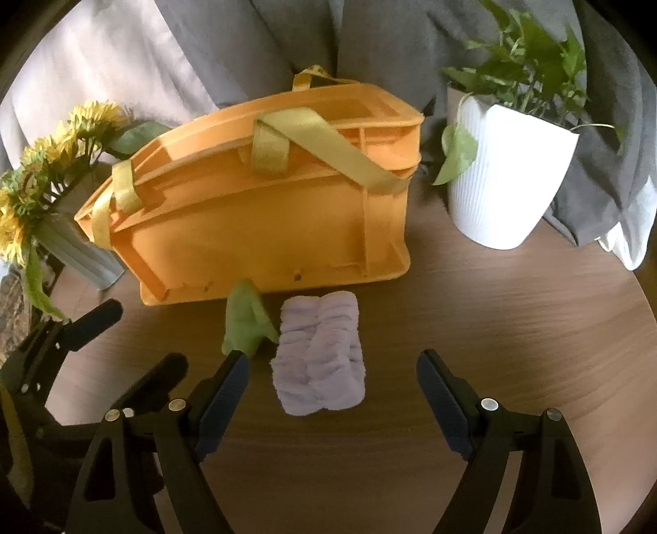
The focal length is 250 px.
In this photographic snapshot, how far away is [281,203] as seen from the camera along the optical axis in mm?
162

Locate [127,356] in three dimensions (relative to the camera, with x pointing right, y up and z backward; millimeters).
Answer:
(-228, -82, -203)

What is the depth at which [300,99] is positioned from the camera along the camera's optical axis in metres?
0.232

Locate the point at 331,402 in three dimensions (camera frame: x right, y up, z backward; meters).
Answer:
(0.000, -0.071, -0.138)

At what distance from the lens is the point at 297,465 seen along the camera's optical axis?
140 millimetres

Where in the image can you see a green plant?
[530,61]

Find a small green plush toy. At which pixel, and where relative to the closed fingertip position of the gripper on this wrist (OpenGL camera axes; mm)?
(244,324), offset (-64, 7, -40)

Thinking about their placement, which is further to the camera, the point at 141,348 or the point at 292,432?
the point at 141,348

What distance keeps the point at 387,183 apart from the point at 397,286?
0.106 metres

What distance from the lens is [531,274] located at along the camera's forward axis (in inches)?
8.29

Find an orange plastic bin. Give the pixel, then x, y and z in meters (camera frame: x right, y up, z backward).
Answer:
[263,229], at (-0.052, 0.039, -0.180)

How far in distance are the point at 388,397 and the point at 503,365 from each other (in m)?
0.099

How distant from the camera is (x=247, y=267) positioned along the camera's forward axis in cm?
21.4

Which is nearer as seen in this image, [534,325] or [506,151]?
[506,151]

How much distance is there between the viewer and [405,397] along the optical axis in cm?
16.2

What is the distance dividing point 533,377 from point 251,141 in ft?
0.857

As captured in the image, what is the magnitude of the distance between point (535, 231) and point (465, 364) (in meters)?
0.225

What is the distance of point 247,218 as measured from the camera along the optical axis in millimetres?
170

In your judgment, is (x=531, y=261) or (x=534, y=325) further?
(x=531, y=261)

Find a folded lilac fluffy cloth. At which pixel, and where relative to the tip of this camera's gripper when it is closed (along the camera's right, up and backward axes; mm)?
(320, 357), offset (-8, -5, -6)

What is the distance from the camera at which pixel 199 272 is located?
21.5 centimetres
